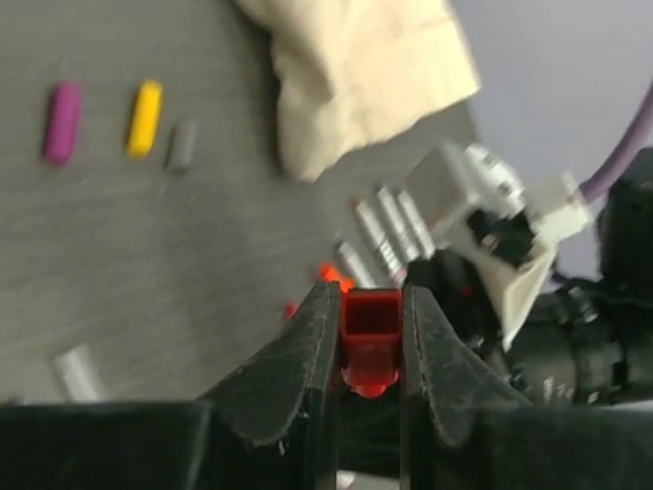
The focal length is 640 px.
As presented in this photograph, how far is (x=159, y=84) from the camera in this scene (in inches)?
15.20

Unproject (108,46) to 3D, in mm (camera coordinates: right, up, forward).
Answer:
(-122, 112, 366)

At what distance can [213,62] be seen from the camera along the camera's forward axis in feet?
1.39

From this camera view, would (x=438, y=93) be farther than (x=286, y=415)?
Yes

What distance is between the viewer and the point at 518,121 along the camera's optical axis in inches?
28.74

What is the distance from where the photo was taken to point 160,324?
0.35 metres

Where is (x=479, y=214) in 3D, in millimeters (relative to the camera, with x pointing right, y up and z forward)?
(55, 11, 228)

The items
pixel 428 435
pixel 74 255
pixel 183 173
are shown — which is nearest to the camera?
pixel 428 435

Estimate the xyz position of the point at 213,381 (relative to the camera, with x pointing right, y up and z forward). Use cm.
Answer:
(-6.2, -7.6, 36.4)

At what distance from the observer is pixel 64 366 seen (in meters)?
0.30

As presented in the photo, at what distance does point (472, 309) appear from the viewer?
261 mm

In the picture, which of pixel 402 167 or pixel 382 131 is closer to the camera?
pixel 382 131

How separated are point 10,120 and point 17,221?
0.166 ft

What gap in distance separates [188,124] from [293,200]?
0.317ft

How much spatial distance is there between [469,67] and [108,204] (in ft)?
1.34

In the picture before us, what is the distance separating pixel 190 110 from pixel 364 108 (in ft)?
0.48

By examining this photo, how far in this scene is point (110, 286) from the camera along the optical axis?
332 millimetres

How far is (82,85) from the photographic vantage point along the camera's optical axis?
0.35m

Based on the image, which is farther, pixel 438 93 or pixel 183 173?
pixel 438 93

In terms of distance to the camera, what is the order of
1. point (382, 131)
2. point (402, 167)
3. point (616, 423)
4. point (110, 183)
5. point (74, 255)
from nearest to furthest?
point (616, 423) < point (74, 255) < point (110, 183) < point (382, 131) < point (402, 167)

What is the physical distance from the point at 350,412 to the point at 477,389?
0.706 feet

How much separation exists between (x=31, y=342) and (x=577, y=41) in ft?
2.02

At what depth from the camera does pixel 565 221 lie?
0.735 ft
